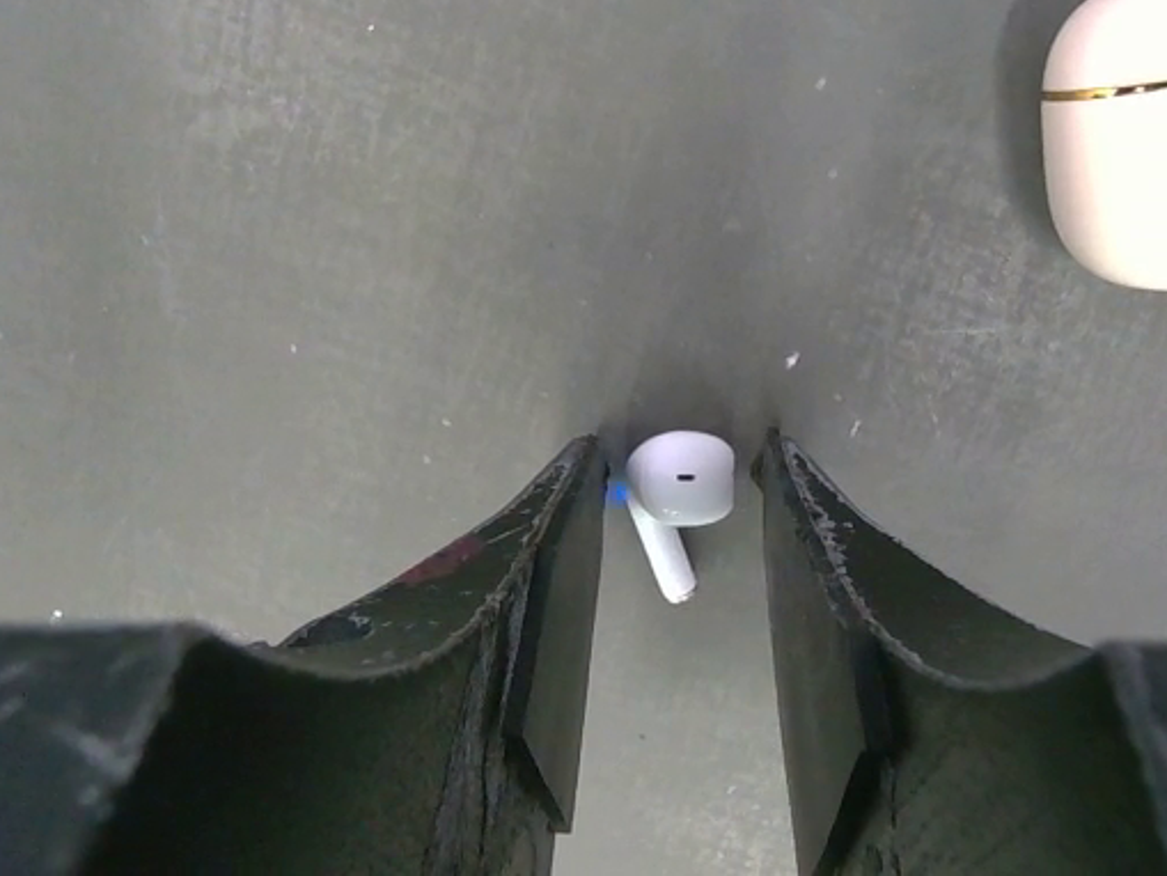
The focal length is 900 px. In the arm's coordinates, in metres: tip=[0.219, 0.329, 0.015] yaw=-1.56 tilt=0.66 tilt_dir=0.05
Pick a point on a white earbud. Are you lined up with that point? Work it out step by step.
White earbud: pixel (679, 473)
Spot straight below the gripper: (685, 454)
Error right in the image ≈ 0.000 m
Error up in the image ≈ 0.000 m
Image right, in the arm's axes = (cos(yaw), sin(yaw)) = (cos(-1.56), sin(-1.56)) = (0.011, -1.000)
Image up, in the arm's axes = (-sin(yaw), cos(yaw)) = (1.000, 0.011)
Move = error right * image right + error up * image up = 0.000 * (0.011, -1.000) + 0.000 * (1.000, 0.011) = (0.000, 0.000) m
Target = tip + move = (0.219, 0.329) + (0.000, 0.000) = (0.219, 0.329) m
Distance to move = sqrt(0.000^2 + 0.000^2) = 0.000 m
Lined up (within 0.02 m)? 0.000 < 0.02, so yes
